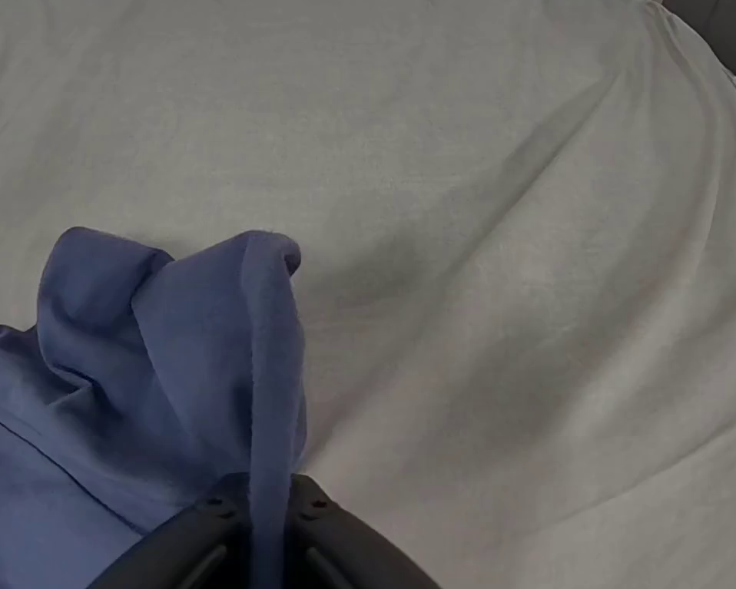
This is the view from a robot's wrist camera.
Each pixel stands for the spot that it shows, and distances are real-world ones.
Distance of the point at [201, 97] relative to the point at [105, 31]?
0.217 meters.
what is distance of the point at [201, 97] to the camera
0.280 meters.
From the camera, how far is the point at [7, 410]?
0.128 meters.
